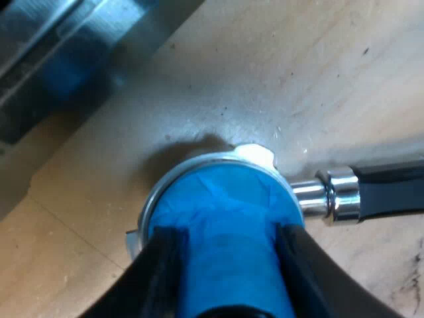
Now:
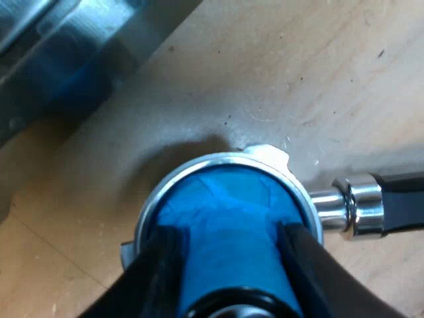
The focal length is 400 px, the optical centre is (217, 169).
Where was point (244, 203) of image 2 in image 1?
moved
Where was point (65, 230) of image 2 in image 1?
[76, 210]
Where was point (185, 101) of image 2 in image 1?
[184, 93]
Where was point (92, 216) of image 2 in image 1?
[100, 198]
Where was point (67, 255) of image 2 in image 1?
[78, 232]
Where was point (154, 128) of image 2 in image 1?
[156, 118]
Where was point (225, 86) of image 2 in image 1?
[221, 80]
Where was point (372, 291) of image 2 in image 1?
[355, 269]
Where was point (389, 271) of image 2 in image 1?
[371, 252]
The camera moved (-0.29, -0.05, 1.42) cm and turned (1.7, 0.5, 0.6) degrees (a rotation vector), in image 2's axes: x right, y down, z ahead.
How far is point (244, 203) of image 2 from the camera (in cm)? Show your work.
Match in image 1: it moved, so can't triangulate
Depth: about 11.5 cm
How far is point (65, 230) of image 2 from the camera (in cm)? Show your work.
Match in image 1: (76, 210)
Lens distortion: small
Corrected for the turn = (76, 210) rotated by (-1.7, -0.5, -0.6) degrees = (72, 224)
Shift in x = 72 - 65 = 7 px, too small to triangulate
Depth: about 13.8 cm
